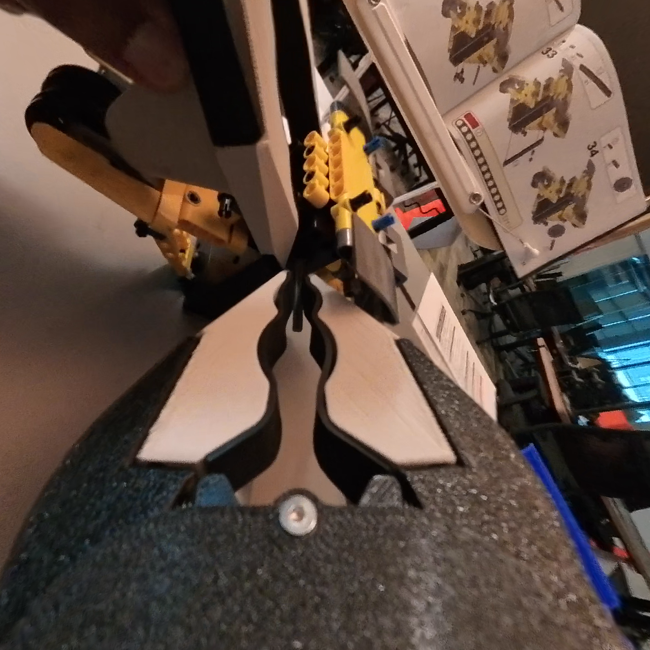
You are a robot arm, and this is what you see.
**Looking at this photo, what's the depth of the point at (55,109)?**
About 3.8 in

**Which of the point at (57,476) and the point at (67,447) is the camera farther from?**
The point at (67,447)

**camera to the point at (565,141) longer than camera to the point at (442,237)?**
No

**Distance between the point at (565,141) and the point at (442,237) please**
About 73.5 in

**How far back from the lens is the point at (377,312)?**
About 4.5 in

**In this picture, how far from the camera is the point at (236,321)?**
About 3.9 in

